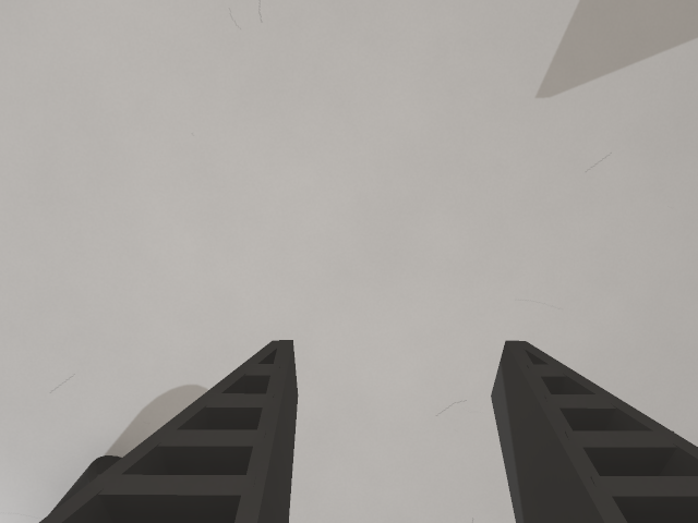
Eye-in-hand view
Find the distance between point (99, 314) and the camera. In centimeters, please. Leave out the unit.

15.1

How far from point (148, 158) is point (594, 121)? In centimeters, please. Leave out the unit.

13.5

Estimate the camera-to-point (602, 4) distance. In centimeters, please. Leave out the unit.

14.6

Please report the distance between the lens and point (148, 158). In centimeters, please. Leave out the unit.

14.5

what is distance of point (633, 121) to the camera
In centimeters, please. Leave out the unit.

15.2

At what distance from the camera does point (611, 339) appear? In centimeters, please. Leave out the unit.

16.3

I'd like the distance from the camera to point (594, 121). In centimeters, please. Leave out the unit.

15.1

